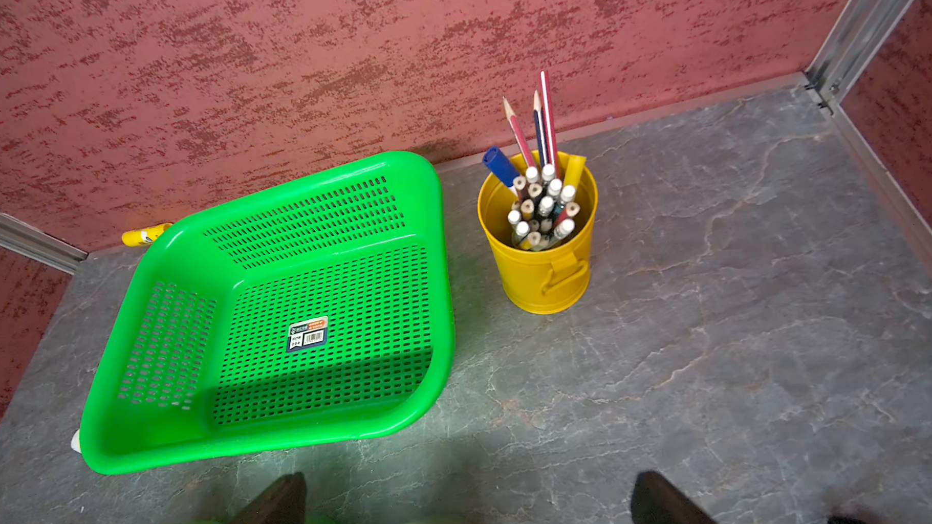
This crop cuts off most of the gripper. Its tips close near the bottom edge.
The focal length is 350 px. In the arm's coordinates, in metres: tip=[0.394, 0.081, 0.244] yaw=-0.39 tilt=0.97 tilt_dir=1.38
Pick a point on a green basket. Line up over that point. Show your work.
Green basket: pixel (282, 337)
Where the gripper would land: (541, 494)
Error right in the image: about -0.300 m
Error up in the image: about 0.159 m
Image right, in the arm's axes = (cos(yaw), sin(yaw)) = (cos(-0.39), sin(-0.39)) = (0.925, -0.380)
Image up, in the arm's axes = (-sin(yaw), cos(yaw)) = (0.380, 0.925)
Move = error right * image right + error up * image up = -0.300 * (0.925, -0.380) + 0.159 * (0.380, 0.925) = (-0.217, 0.261) m
Goal = tip + move = (0.394, 0.081) + (-0.217, 0.261) = (0.177, 0.342) m
Distance to move = sqrt((-0.217)^2 + 0.261^2) = 0.339 m
Already lined up (within 0.02 m)? 0.339 >= 0.02, so no
